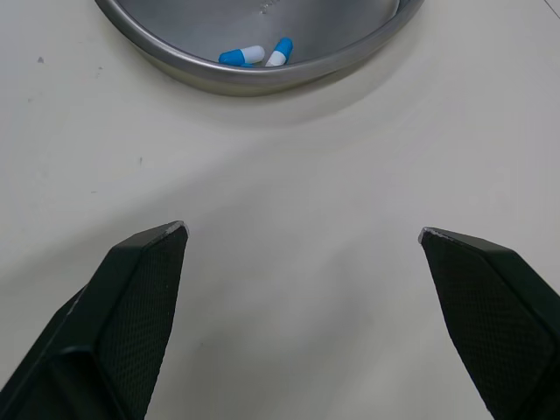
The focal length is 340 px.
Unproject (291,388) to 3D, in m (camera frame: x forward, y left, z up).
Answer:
(0.119, -0.004, -0.062)

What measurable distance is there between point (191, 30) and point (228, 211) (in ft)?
0.293

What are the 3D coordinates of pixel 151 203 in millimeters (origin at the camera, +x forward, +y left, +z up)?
(136, 51, 3)

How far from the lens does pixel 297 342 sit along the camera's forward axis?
0.416 feet

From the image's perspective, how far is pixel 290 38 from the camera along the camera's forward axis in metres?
0.168

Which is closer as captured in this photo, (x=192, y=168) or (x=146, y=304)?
(x=146, y=304)

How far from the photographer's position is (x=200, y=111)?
150 millimetres

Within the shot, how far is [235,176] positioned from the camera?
0.145 meters

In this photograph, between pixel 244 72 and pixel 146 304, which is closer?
pixel 146 304

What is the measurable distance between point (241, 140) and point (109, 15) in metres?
0.068

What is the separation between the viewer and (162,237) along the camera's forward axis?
0.275ft

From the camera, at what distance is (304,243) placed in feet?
0.463

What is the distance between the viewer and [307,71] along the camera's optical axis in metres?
0.144

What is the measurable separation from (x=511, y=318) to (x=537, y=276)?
1.1 centimetres

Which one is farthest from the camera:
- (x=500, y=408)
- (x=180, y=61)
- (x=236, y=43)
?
(x=236, y=43)

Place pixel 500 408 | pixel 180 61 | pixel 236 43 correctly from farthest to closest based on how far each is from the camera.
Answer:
pixel 236 43 > pixel 180 61 > pixel 500 408

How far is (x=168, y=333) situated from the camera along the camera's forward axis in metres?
0.084

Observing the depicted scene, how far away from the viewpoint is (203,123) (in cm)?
15.0

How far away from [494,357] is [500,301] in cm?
1.2

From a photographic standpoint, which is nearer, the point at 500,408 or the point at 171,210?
the point at 500,408

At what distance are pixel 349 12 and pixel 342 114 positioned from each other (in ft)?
0.198

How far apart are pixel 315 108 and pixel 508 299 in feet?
0.402

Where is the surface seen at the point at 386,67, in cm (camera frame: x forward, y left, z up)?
(18.0, -5.6, 7.6)
